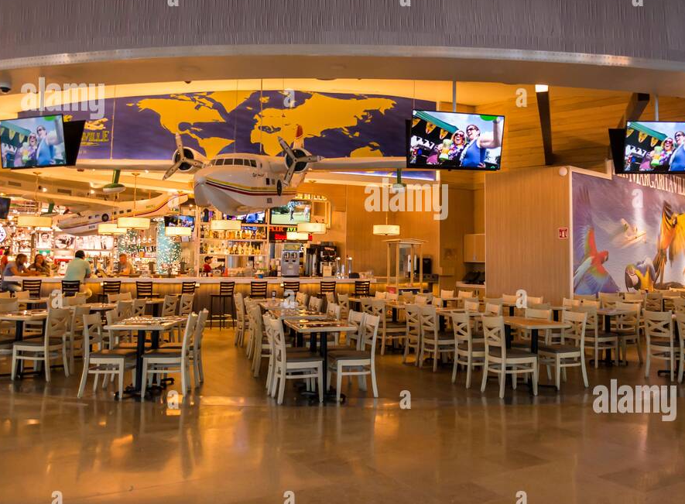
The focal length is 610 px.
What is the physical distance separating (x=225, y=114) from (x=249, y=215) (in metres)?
4.38

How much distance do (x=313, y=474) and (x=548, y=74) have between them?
4.48 m

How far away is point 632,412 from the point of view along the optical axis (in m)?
5.33

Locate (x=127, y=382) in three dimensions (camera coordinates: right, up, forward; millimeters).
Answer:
(-2370, -1442, 7169)

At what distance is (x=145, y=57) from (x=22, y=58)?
1353 mm

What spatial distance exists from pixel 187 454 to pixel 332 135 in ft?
29.4

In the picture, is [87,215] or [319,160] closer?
[319,160]

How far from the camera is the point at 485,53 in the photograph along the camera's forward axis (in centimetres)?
557

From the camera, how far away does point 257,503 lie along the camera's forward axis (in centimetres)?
346

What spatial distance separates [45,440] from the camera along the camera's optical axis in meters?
4.87

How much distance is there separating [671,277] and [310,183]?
10439 millimetres

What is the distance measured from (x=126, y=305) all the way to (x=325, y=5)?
16.0ft

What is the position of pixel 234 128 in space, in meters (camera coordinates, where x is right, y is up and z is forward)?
(-2.21, 2.55, 12.91)

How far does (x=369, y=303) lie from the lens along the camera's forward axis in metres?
9.32

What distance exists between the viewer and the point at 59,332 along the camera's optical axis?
26.1 feet

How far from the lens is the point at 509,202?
11545mm

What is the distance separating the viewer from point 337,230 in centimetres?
1950

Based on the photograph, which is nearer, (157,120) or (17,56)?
(17,56)

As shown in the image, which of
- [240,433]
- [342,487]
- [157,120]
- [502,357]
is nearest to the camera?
[342,487]

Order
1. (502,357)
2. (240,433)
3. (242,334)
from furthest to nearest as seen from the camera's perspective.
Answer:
1. (242,334)
2. (502,357)
3. (240,433)

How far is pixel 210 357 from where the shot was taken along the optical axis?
9074mm

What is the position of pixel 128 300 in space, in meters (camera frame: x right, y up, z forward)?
(-3.04, -0.69, 9.19)

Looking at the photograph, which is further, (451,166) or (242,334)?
(242,334)
